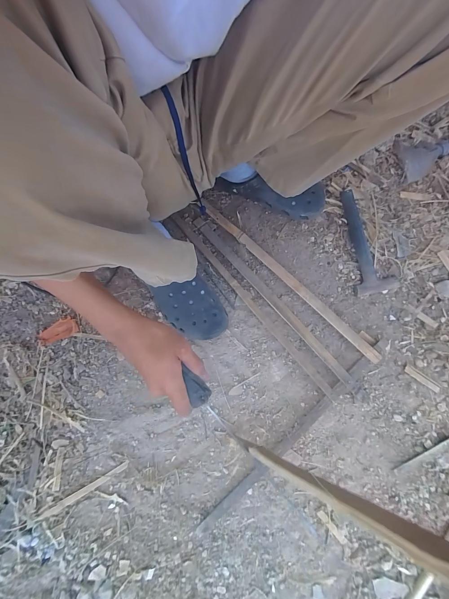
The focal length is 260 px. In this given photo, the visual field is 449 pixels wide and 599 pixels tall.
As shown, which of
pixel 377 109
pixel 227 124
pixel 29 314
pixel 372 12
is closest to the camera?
pixel 372 12

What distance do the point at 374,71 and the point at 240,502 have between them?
0.634m

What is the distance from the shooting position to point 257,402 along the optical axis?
53.1 cm

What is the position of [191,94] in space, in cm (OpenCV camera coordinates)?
(-4.4, -26.7, 34.3)

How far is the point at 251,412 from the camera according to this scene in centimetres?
52.6

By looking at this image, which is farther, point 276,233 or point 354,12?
point 276,233

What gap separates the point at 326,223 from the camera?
0.592 meters

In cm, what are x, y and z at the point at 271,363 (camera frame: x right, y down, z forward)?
(9.7, 13.2, 54.5)

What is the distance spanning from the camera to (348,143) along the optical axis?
0.364 metres

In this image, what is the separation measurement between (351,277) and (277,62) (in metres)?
0.433

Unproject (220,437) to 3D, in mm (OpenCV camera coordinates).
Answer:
(-7, 267, 511)

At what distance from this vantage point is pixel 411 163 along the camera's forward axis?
598 mm

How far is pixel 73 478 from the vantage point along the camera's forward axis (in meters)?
0.480

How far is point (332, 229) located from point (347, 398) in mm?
363

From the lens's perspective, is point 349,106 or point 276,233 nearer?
point 349,106

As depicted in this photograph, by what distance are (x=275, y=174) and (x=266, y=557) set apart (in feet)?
2.265

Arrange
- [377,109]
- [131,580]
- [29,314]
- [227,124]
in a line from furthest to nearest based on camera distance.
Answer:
1. [29,314]
2. [131,580]
3. [227,124]
4. [377,109]

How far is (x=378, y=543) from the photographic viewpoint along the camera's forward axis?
48.4cm

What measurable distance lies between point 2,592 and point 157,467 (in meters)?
0.323

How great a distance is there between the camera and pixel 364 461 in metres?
0.508

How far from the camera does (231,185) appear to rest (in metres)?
0.565

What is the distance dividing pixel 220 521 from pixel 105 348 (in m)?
0.388

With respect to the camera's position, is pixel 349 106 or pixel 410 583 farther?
pixel 410 583
